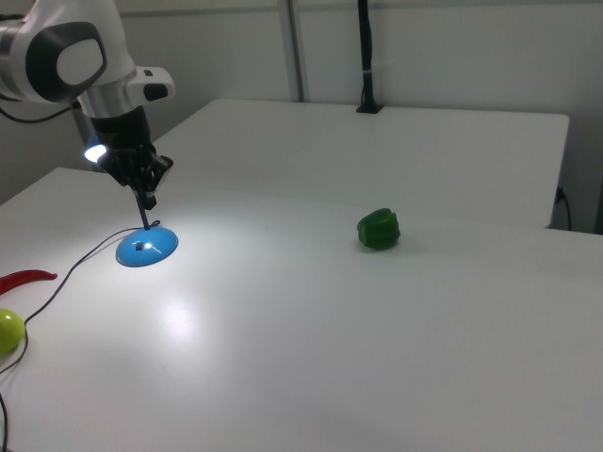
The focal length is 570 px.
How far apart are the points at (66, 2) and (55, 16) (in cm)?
2.5
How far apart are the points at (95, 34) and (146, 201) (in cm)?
28.5
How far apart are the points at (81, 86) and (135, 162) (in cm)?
17.4
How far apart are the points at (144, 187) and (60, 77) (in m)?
0.252
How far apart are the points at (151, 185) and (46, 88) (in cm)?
24.1
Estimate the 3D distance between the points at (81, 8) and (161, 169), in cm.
24.3
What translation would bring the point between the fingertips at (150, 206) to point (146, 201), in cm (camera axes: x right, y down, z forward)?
0.0, -0.8, -2.1
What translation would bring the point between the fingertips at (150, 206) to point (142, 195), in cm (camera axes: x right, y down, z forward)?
-0.5, -1.7, -2.8
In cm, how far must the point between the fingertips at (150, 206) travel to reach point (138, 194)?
3.3
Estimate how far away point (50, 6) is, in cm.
67.2
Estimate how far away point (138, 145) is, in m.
0.838
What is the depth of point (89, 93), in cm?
76.3
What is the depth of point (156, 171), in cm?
85.3
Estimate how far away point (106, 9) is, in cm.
72.1
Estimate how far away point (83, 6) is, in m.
0.694
